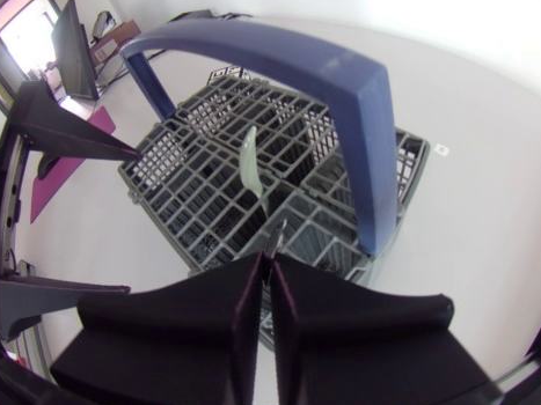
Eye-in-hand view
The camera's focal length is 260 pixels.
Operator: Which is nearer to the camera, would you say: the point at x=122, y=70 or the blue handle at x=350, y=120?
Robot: the blue handle at x=350, y=120
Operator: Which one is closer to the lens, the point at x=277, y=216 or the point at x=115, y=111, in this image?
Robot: the point at x=277, y=216
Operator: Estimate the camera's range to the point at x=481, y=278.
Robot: 18 centimetres
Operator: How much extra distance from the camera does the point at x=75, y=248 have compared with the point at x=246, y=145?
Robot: 24 centimetres
